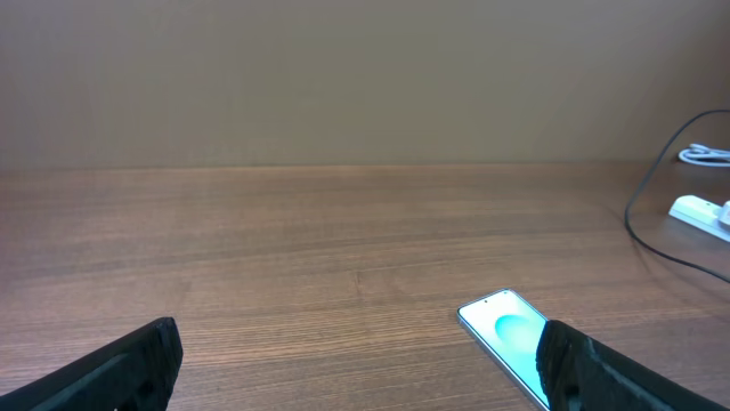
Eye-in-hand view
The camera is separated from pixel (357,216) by 487 mm.
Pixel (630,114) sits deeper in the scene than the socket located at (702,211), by 188 mm.
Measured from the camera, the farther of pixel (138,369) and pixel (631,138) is pixel (631,138).
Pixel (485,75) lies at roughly 603 mm from the camera.
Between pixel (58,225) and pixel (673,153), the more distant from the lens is pixel (673,153).
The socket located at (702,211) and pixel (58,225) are 825 mm apart.
